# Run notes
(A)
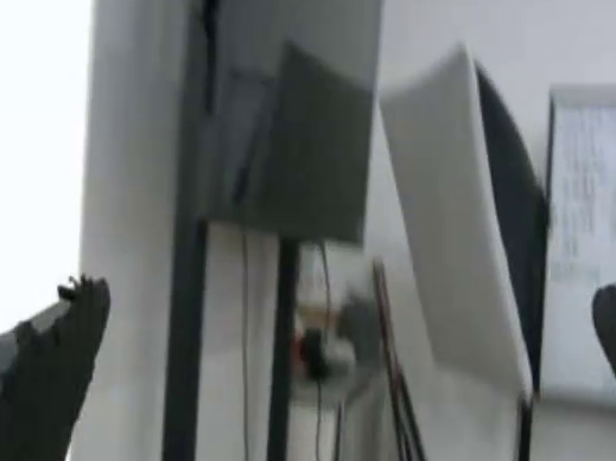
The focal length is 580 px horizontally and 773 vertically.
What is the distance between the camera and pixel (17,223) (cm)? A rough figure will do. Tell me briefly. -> Pixel (17,223) is at a depth of 79 cm.
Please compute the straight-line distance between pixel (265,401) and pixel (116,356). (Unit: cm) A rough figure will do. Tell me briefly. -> The distance separating pixel (265,401) and pixel (116,356) is roughly 56 cm.
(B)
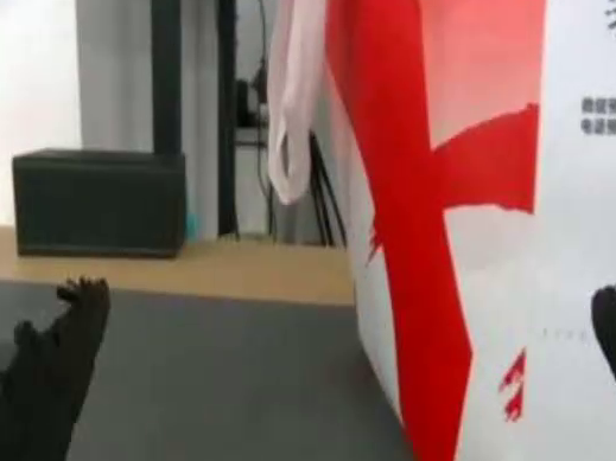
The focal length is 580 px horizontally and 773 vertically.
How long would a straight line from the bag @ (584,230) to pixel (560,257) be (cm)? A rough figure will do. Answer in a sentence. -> The Euclidean distance from the bag @ (584,230) to pixel (560,257) measures 1 cm.
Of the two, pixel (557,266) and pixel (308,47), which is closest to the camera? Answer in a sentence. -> From the camera's viewpoint, the closer of pixel (557,266) and pixel (308,47) is pixel (557,266).
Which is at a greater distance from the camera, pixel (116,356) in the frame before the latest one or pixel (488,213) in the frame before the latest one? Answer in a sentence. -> Between pixel (116,356) in the frame before the latest one and pixel (488,213) in the frame before the latest one, the one lying at greater depth is pixel (488,213) in the frame before the latest one.
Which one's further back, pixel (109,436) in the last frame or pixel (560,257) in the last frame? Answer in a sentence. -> Of pixel (109,436) in the last frame and pixel (560,257) in the last frame, the camera is farther from pixel (109,436) in the last frame.
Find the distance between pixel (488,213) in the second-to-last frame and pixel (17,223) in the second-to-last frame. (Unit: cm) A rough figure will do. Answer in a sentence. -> Measured point to point, pixel (488,213) in the second-to-last frame and pixel (17,223) in the second-to-last frame are 107 cm apart.
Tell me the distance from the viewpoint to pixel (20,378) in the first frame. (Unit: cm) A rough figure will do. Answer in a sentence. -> Pixel (20,378) in the first frame is at a depth of 9 cm.
